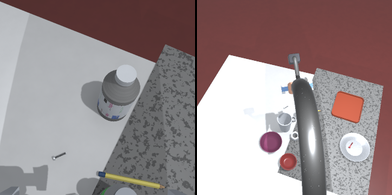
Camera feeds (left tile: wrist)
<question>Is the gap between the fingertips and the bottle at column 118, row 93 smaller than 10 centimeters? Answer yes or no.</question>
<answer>no</answer>
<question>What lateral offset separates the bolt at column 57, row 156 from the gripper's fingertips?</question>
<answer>It's 5 centimeters to the left.</answer>
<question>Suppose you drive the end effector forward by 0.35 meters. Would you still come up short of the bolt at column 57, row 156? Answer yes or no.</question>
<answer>no</answer>
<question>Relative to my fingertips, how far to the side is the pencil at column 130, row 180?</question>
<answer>It's 8 centimeters to the right.</answer>
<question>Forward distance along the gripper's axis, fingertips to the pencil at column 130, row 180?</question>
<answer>24 centimeters or so.</answer>
